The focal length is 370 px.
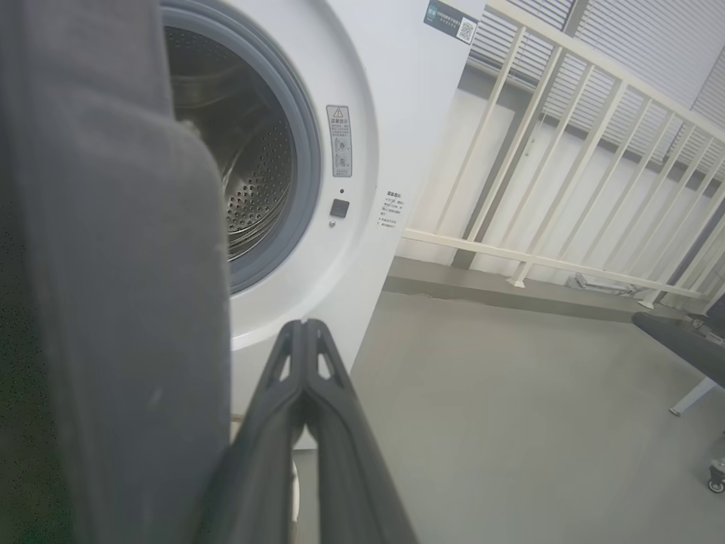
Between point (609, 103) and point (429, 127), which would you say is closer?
point (429, 127)

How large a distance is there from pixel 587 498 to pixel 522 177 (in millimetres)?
1235

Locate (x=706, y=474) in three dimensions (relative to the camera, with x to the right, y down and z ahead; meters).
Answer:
(0.935, 0.551, 1.050)

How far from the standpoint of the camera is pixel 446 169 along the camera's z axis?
158.9 cm

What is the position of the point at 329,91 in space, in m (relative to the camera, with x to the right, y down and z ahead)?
(-0.037, -0.202, 0.425)

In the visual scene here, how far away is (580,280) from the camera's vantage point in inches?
79.23

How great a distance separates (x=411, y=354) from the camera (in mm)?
1137

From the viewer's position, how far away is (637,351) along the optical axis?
69.88 inches

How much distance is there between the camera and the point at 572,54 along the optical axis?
1.44m

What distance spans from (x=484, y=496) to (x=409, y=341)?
1.757ft

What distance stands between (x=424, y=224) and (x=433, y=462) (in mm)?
1083

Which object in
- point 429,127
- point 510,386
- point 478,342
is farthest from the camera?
point 478,342

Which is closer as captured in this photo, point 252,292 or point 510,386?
point 252,292

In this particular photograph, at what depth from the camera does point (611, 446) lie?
1.03m

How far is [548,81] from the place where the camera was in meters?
1.49

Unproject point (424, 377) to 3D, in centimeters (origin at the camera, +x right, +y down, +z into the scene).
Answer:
(16.9, 29.5, 104.9)

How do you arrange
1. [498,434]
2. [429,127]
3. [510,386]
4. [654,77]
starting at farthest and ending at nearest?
[654,77], [510,386], [498,434], [429,127]

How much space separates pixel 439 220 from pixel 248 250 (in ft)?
4.22

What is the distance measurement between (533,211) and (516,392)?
913 millimetres

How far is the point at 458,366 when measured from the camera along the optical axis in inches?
45.94

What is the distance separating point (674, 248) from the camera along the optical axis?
6.808 ft

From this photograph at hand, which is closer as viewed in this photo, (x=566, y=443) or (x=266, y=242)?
(x=266, y=242)

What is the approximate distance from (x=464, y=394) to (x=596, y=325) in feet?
4.21
